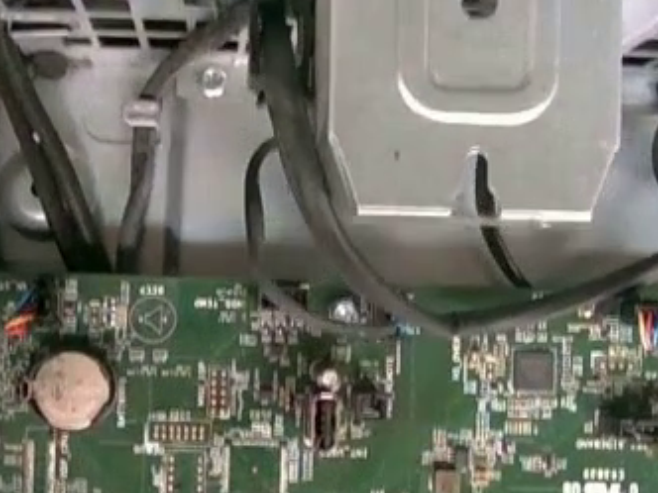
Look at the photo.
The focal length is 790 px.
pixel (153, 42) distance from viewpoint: 20.9 centimetres
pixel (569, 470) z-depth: 21.7 centimetres
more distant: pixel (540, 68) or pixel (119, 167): Pixel (119, 167)
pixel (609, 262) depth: 23.7 centimetres
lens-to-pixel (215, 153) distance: 22.4 centimetres
